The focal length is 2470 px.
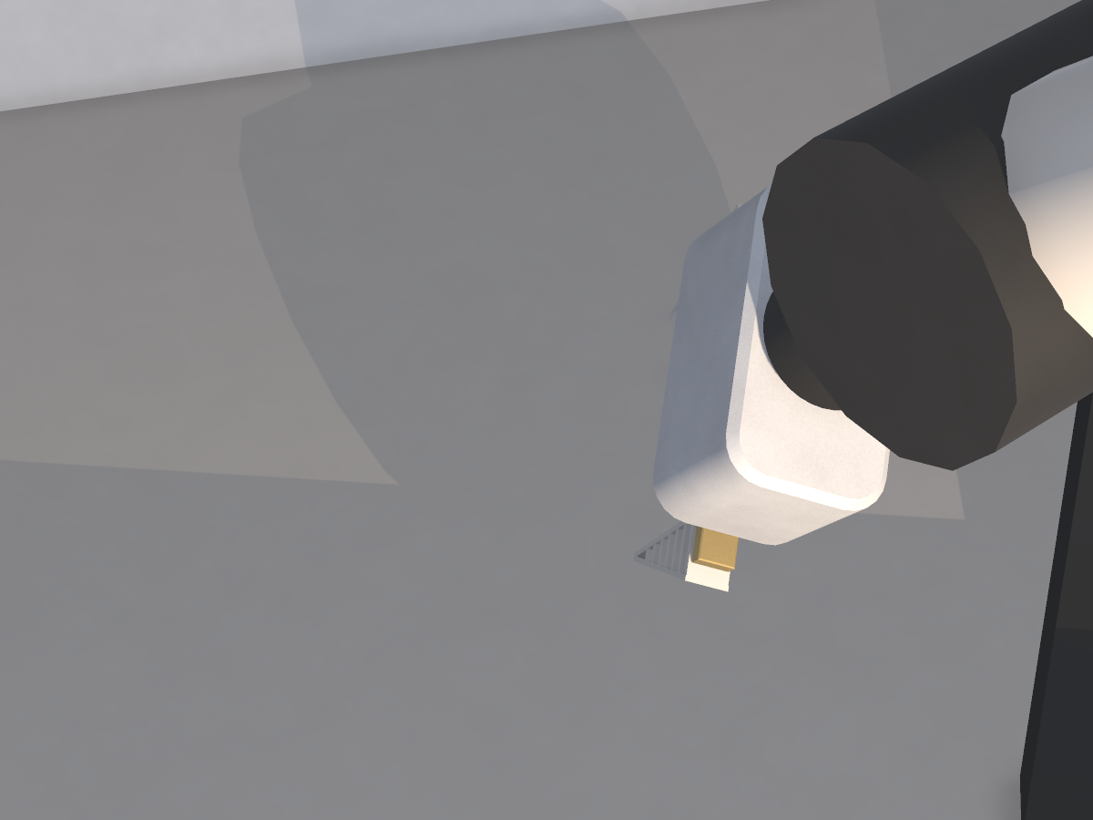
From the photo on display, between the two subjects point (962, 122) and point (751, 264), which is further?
point (751, 264)

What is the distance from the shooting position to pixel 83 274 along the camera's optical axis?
3021mm

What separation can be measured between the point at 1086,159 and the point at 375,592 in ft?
6.70

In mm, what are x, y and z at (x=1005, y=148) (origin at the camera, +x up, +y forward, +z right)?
(68, 643, 119)

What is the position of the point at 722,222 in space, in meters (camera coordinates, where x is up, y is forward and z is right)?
(0.063, 0.832, 0.059)

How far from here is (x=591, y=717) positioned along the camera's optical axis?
2473mm

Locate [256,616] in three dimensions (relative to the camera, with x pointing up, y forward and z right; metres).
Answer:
(-0.216, 2.589, -0.304)

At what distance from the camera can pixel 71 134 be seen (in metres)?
3.24

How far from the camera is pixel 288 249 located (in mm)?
3046

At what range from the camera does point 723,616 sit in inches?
101.17

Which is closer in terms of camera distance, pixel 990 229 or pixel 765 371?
pixel 990 229

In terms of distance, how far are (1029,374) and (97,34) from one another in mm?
2735

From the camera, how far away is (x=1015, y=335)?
632mm

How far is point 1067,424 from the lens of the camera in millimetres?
2771

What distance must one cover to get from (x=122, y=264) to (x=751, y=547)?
2.943 feet

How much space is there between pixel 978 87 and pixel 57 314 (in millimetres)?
2409

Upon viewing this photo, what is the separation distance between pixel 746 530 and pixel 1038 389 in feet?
0.65

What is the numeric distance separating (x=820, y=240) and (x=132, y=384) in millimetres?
2256

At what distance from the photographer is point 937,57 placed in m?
3.31

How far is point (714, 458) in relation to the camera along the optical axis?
0.79m
